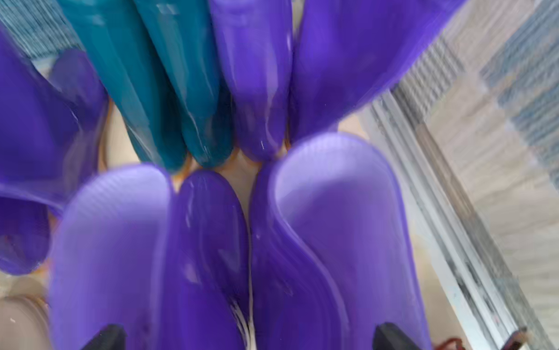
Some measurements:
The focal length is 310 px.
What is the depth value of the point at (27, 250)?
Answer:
roughly 0.303m
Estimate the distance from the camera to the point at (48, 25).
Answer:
roughly 0.444m
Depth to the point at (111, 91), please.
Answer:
roughly 0.222m
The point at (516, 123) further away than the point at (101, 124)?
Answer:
no
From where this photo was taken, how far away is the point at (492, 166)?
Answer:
roughly 0.379m
